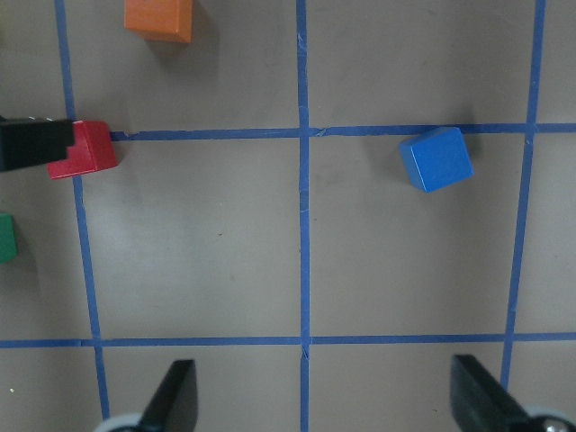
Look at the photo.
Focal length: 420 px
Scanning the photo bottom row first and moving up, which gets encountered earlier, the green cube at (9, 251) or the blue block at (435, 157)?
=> The green cube.
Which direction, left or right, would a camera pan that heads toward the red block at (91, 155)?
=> Left.
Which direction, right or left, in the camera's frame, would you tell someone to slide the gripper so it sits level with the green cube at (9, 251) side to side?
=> Left.
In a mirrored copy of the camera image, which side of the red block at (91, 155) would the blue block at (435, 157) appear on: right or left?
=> Left.
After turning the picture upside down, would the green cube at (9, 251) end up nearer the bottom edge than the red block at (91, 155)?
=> No.
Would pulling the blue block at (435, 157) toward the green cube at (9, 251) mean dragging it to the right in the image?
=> No.
